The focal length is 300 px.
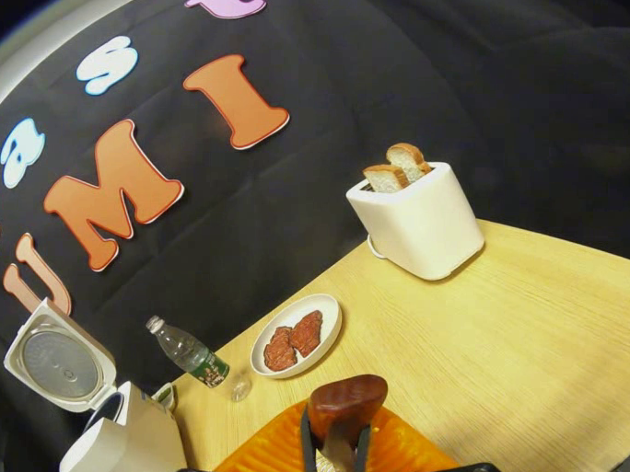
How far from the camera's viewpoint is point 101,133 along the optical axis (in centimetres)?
58.7

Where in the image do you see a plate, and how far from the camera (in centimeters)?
(320,353), 39.6 centimeters

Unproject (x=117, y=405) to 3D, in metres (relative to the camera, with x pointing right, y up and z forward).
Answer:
(-0.376, -0.333, 0.360)

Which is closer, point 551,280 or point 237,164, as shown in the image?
point 551,280

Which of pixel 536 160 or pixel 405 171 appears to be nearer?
pixel 405 171

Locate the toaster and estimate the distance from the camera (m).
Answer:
[419, 217], 0.348 m

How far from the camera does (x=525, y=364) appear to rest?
197mm

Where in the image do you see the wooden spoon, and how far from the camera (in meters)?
[345, 405], 0.092 meters

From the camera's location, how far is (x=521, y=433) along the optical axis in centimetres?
13.8

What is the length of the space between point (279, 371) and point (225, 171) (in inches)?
20.84

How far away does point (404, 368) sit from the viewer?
0.970 ft

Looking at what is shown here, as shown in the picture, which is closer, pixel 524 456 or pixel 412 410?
pixel 524 456

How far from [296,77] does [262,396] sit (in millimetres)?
809

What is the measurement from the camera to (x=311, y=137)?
0.712 metres

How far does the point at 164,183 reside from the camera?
658mm

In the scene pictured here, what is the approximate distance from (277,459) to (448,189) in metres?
0.363

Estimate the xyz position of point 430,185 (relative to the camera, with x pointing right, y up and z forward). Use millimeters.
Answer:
(141, 74, 339)

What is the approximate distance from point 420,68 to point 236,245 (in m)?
0.773

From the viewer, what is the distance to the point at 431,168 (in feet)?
1.205

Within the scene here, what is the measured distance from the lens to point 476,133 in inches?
29.18
